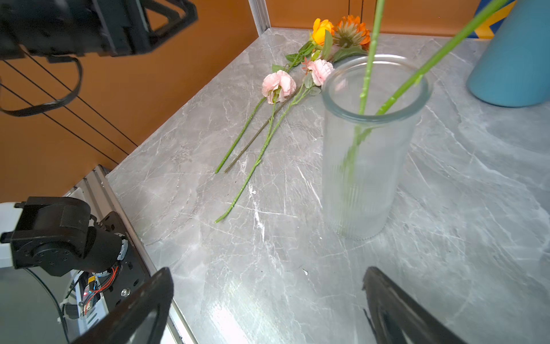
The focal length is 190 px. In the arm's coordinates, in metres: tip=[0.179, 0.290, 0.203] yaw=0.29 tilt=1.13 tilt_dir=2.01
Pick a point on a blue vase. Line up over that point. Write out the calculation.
Blue vase: pixel (497, 74)
Spot straight below the gripper: (312, 301)
Offset right in the image ≈ 0.315 m
Offset up in the image ≈ 0.251 m
Image right, in the arm's axes = (cos(yaw), sin(yaw)) = (cos(0.29), sin(0.29)) = (0.958, 0.286)
Image up, in the arm's axes = (-sin(yaw), cos(yaw)) = (-0.286, 0.958)
Move = offset right · image right + offset up · image up = 0.315 · (0.958, 0.286) + 0.251 · (-0.286, 0.958) = (0.230, 0.331) m
Goal = tip + move = (0.179, 0.290) + (0.230, 0.331) = (0.409, 0.621) m
Distance to move = √(0.230² + 0.331²) = 0.403 m
Lined up before the move (within 0.02 m)? 0.403 ≥ 0.02, so no
